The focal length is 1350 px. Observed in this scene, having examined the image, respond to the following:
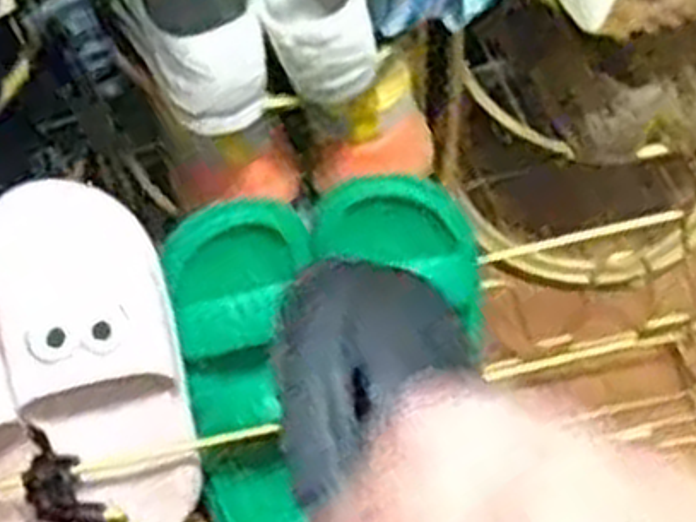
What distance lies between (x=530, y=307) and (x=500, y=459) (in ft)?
2.353

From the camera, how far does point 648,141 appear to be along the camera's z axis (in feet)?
3.299

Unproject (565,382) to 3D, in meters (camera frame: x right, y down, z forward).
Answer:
(0.172, 0.096, 1.067)

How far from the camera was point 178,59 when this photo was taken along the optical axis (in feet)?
2.633

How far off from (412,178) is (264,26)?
7.22 inches

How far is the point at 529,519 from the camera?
0.365 meters

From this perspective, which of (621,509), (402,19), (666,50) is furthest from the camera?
(666,50)

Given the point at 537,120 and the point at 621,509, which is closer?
the point at 621,509

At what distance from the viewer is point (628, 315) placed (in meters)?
1.112

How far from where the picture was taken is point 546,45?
98.9 centimetres

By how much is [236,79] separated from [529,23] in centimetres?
27.7

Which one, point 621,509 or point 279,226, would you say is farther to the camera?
point 279,226

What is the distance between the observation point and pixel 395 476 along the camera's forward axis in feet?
1.245

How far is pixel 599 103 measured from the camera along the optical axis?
0.963m

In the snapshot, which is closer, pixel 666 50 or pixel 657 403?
pixel 666 50

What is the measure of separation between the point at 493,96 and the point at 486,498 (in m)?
0.689

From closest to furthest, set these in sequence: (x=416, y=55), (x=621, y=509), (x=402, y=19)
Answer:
(x=621, y=509) < (x=402, y=19) < (x=416, y=55)

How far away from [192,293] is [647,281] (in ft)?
1.198

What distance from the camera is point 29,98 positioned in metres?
0.974

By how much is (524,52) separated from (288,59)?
0.253 meters

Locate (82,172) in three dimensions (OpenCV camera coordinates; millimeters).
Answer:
(-195, -65, 994)

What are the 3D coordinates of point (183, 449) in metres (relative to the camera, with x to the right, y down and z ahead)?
(-0.111, 0.127, 0.912)

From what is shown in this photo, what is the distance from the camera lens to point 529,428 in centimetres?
39.7
